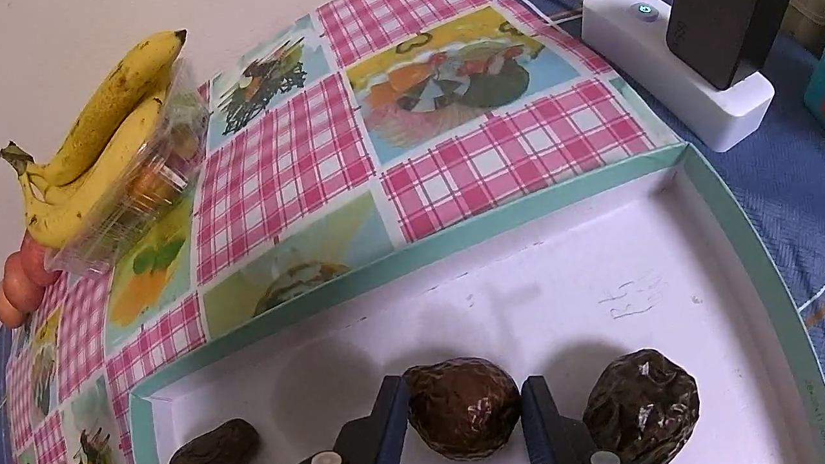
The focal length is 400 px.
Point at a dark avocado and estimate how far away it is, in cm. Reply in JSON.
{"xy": [465, 414], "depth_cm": 11.5}
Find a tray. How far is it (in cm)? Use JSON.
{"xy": [753, 246], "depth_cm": 11.4}
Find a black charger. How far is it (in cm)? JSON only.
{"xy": [701, 50], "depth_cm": 13.3}
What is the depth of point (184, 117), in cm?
22.0
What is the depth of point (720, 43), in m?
0.12
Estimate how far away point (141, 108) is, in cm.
19.6
